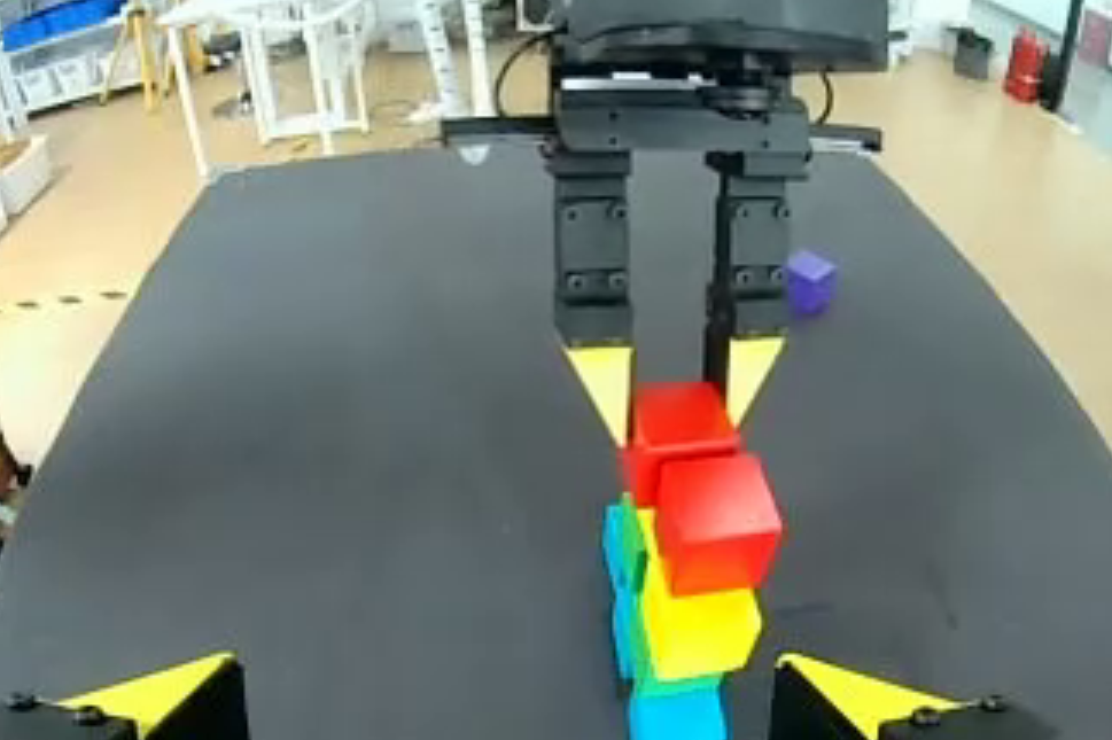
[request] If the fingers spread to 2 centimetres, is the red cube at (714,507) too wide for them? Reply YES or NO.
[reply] YES
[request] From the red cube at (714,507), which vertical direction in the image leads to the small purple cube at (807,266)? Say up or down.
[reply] up
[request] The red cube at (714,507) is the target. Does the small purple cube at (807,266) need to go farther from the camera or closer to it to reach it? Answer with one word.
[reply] closer
